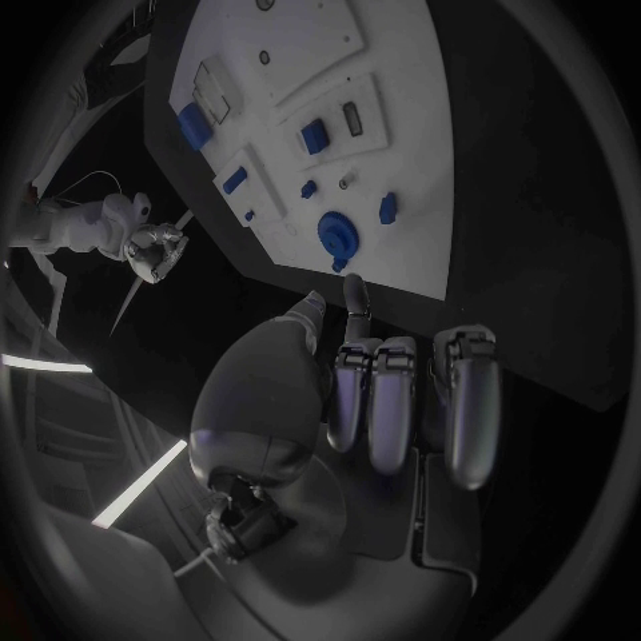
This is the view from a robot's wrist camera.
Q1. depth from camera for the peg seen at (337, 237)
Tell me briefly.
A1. Roughly 22.5 centimeters.

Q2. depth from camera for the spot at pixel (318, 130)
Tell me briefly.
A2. Roughly 13.0 centimeters.

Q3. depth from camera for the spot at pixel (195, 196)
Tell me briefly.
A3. Roughly 42.6 centimeters.

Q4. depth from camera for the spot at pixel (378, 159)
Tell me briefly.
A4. Roughly 13.8 centimeters.

